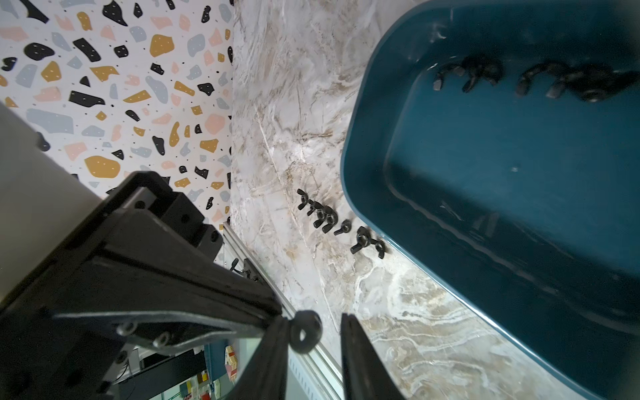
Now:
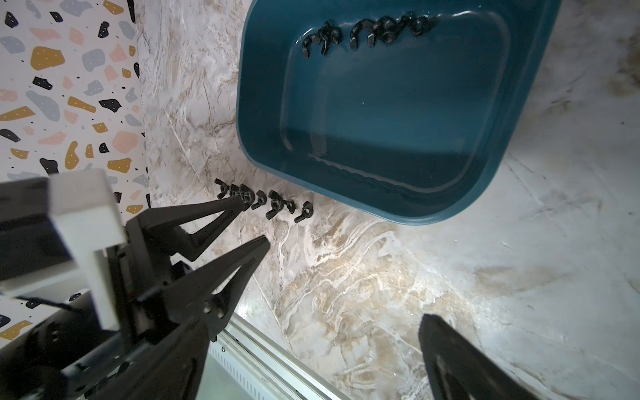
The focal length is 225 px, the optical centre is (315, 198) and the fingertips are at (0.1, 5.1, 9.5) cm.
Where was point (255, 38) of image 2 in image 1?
[385, 61]
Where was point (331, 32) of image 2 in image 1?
[486, 66]
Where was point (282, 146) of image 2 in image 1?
[388, 192]
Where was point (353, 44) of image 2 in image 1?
[522, 89]
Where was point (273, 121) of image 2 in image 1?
[378, 157]
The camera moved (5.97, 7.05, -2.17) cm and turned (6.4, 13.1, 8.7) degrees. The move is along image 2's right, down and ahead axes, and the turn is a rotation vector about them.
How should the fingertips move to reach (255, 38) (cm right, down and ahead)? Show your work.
In image 1: (385, 61)
Lens distortion: small
Corrected for the turn = (385, 61) rotated by (-6.4, -13.1, -8.7) degrees = (312, 93)
Disparity in x = 312 - 255 = 57 px
Pixels from centre = 312 - 315 = -3 px
Depth = (focal length * move right - pixels from centre * move ahead) / disparity = (225 * 5.97 - (-3) * (-2.17)) / 57 = (1343.25 - 6.51) / 57 = 1336.74 / 57 = 23.5 cm
Right of the camera: about -6.3 cm
Down from the camera: about -15.6 cm
From the fingertips = (right, down, depth) - fingertips = (-6.3, -15.6, 23.5) - (0.1, 5.1, 9.5) = (-6.4, -20.7, 14.0) cm
Between the fingers? no
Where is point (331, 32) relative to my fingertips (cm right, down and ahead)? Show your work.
In image 1: (486, 66)
Lens distortion: small
Corrected for the turn = (486, 66) rotated by (-6.4, -13.1, -8.7) degrees = (394, 94)
Disparity in x = 394 - 331 = 63 px
Pixels from centre = 394 - 315 = 79 px
Depth = (focal length * move right - pixels from centre * move ahead) / disparity = (225 * 5.97 - 79 * (-2.17)) / 63 = (1343.25 - (-171.43)) / 63 = 1514.68 / 63 = 24.0 cm
Right of the camera: about 1.7 cm
Down from the camera: about -16.6 cm
From the fingertips = (right, down, depth) - fingertips = (1.7, -16.6, 24.0) - (0.1, 5.1, 9.5) = (1.6, -21.7, 14.5) cm
Between the fingers? no
